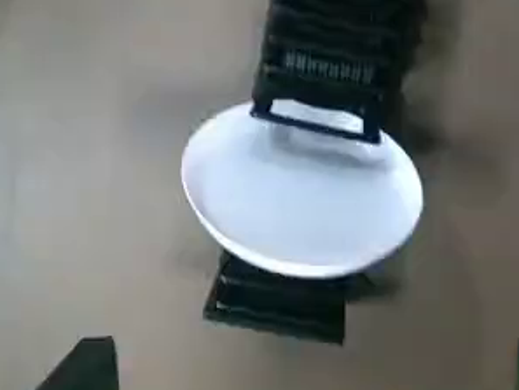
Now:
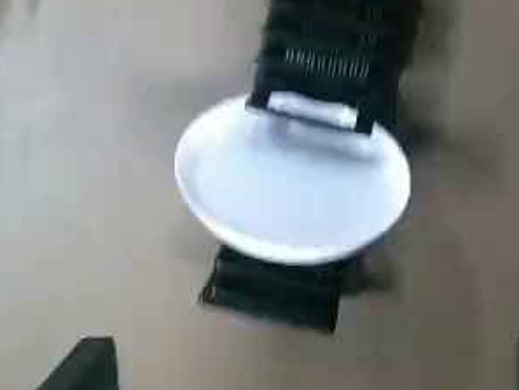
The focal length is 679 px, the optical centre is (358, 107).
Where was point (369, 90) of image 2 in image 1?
[374, 94]
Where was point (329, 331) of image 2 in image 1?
[337, 341]
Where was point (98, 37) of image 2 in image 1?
[89, 43]
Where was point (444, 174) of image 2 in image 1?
[448, 176]
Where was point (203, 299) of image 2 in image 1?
[207, 313]
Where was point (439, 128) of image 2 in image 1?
[441, 129]
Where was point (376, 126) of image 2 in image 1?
[383, 133]
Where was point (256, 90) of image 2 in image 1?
[257, 97]
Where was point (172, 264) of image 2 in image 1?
[169, 276]
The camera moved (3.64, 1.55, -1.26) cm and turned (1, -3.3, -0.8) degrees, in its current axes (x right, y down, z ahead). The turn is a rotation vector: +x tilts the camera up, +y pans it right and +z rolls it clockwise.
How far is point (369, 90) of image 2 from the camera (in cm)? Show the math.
In image 1: (374, 94)
Lens distortion: small
With the camera's turn undone = (374, 94) rotated by (-1, 3.3, 0.8) degrees = (413, 106)
Parallax in x = 413 − 369 = 44 px
Pixels from centre = 413 − 358 = 55 px
Depth = (focal length × move right − pixels from centre × move ahead) / parallax = (679 × 3.64 − 55 × (-1.26)) / 44 = (2471.56 − (-69.3)) / 44 = 2540.86 / 44 = 57.7 cm
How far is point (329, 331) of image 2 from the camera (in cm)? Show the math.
In image 1: (337, 341)
Lens distortion: small
With the camera's turn undone = (337, 341) rotated by (-1, 3.3, 0.8) degrees = (373, 354)
Parallax in x = 373 − 329 = 44 px
Pixels from centre = 373 − 358 = 15 px
Depth = (focal length × move right − pixels from centre × move ahead) / parallax = (679 × 3.64 − 15 × (-1.26)) / 44 = (2471.56 − (-18.9)) / 44 = 2490.46 / 44 = 56.6 cm
